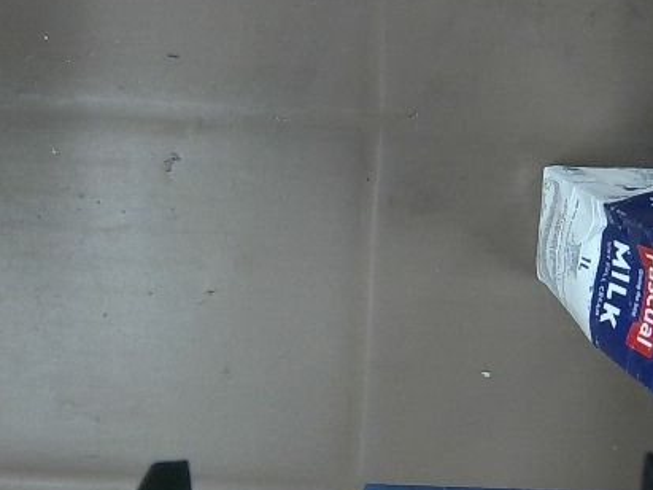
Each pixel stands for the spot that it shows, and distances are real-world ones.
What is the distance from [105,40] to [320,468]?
11.40 inches

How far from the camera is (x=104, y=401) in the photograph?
0.469m

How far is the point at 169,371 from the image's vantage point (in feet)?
1.520

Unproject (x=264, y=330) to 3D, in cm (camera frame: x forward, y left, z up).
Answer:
(45.5, 3.8, -5.2)

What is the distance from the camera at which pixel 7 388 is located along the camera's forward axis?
1.540ft

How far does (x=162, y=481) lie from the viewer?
0.139 m

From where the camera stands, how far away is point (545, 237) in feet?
1.368

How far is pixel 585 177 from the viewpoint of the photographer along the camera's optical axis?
0.391m

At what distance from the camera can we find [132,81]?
0.423 metres

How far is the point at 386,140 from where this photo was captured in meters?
0.426

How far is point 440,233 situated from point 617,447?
18.0 centimetres

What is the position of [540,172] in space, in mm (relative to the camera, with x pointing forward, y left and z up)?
(427, -126, 42)

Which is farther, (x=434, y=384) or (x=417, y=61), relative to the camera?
(x=434, y=384)

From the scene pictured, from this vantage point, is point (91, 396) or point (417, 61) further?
point (91, 396)

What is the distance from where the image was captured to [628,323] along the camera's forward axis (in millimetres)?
303

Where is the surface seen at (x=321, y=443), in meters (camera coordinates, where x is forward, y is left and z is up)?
(0.471, 0.003, -0.124)

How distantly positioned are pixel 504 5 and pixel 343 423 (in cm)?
26.9

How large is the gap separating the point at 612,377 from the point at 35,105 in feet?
1.252

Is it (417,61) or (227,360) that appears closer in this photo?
(417,61)

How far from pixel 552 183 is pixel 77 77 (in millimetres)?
277

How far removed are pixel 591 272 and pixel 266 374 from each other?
21.3cm
